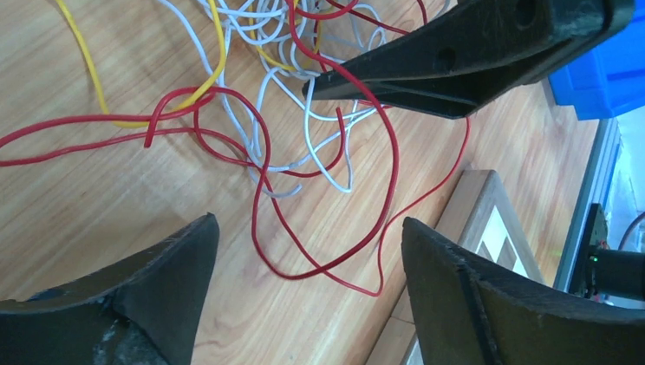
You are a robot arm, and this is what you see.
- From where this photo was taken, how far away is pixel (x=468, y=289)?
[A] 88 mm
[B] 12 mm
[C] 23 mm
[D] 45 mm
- [A]
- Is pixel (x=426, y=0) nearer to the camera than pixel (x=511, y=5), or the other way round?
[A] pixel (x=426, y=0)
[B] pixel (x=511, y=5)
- [B]
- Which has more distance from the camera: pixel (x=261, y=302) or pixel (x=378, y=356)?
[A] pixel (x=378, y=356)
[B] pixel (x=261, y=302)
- [A]
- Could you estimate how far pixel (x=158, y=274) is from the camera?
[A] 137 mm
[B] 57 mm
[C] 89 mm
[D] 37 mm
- [C]
